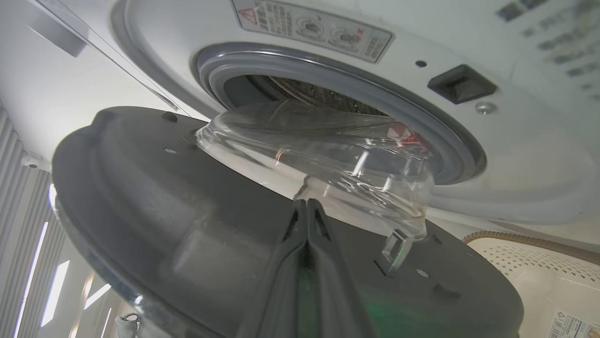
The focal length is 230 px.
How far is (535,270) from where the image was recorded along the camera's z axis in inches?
14.10

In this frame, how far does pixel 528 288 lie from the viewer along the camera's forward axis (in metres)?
0.381

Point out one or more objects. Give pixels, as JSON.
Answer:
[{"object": "glass bowl", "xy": [328, 155]}]
